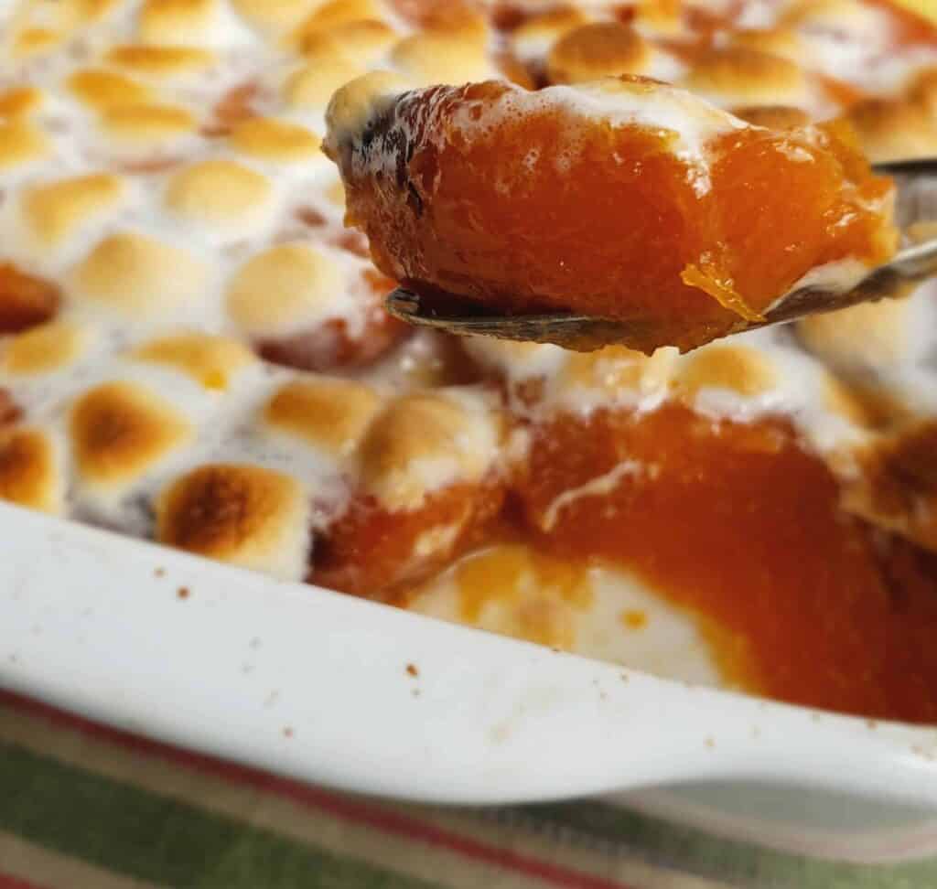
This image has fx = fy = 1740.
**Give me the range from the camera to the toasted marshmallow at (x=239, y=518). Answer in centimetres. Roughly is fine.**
17 centimetres

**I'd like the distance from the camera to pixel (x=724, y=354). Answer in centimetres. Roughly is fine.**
18 centimetres

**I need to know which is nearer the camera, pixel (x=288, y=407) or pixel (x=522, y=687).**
pixel (x=522, y=687)

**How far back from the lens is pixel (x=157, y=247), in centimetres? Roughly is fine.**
19 centimetres

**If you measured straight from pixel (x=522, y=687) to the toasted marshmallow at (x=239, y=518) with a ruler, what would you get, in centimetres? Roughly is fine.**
4 centimetres

